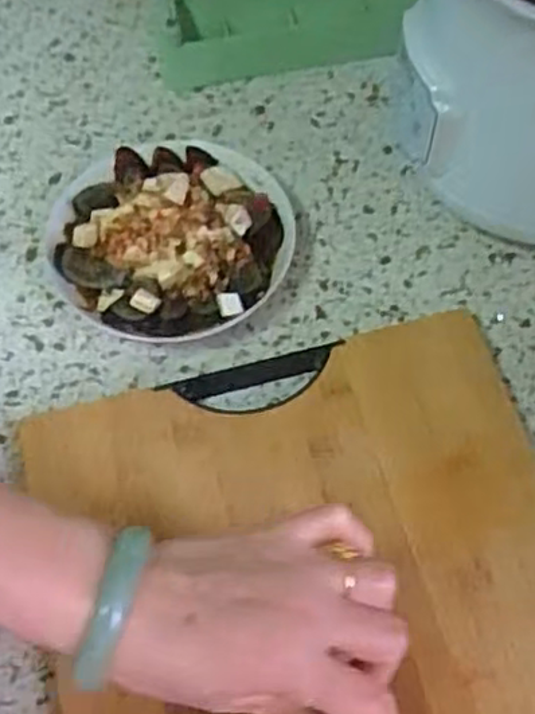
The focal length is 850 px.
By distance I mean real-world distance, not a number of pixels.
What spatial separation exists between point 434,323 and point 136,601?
295mm

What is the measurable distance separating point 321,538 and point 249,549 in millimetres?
31

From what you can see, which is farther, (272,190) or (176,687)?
(272,190)

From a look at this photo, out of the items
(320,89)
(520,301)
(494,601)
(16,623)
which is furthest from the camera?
(320,89)

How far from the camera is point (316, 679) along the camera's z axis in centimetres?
31.5

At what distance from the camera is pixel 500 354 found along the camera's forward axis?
55.7 centimetres

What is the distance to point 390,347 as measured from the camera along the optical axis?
1.760 feet

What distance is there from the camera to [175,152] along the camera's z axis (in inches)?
24.88

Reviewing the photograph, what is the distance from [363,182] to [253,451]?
245 mm

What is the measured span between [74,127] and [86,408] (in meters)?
0.263

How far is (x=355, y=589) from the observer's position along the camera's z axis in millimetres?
341

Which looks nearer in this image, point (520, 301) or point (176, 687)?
point (176, 687)

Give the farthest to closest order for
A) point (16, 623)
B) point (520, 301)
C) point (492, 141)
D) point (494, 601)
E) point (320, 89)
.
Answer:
point (320, 89)
point (520, 301)
point (492, 141)
point (494, 601)
point (16, 623)

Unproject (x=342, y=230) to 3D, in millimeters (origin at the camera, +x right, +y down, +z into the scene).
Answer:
(54, -90, 618)

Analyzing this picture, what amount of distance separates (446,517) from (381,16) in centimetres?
43.0

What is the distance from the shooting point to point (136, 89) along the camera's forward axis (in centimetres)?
69.8

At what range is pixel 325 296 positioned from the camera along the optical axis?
1.929 feet

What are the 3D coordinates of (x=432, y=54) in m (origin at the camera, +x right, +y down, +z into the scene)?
(0.099, -0.180, 0.520)

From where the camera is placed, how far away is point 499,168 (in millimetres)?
535

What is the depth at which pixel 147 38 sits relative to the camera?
0.718m

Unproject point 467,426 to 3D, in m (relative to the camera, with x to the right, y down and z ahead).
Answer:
(0.117, 0.042, 0.495)

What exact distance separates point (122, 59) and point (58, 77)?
5.4 cm
